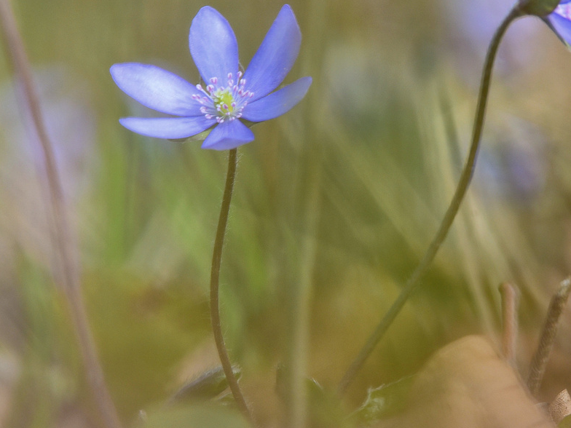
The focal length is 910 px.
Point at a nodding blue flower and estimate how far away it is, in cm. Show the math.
Location: (215, 85)
Endpoints: (119, 120), (296, 57)
Size in pixels = √((296 − 119)² + (120 − 57)²) = 188 px
True size ≈ 2.6 cm
Distance = focal length × true size ÷ size in pixels = 910 × 2.6 ÷ 188 = 12.6 cm
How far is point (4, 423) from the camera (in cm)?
15.4
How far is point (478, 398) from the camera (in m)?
0.117
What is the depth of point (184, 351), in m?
0.153
